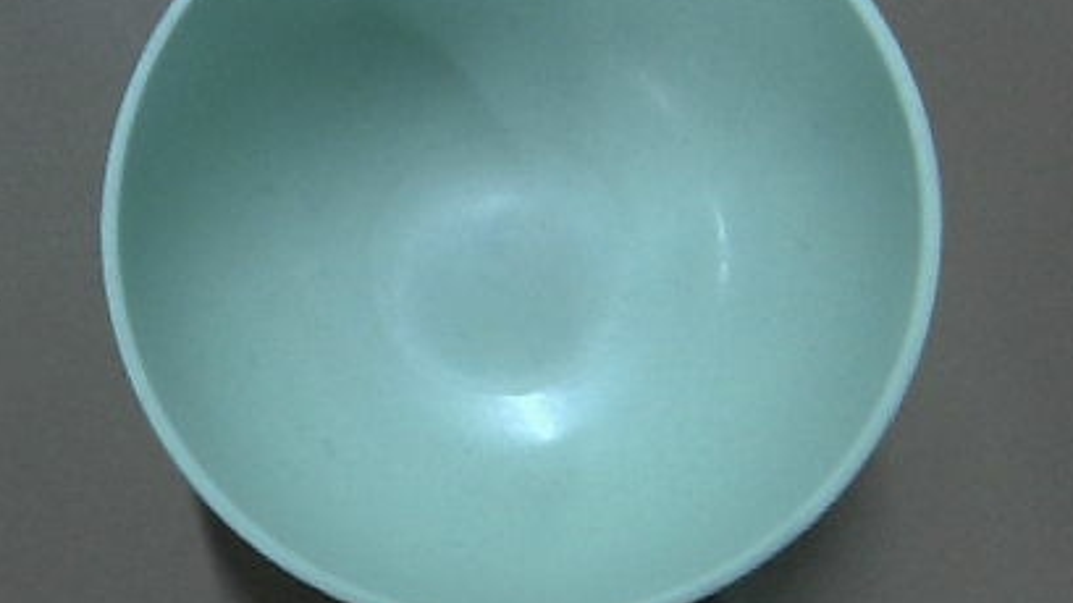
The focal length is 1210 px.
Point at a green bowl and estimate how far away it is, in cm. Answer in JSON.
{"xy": [515, 221], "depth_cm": 24.9}
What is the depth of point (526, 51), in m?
0.243
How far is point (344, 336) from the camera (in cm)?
24.4
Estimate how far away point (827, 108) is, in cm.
20.8
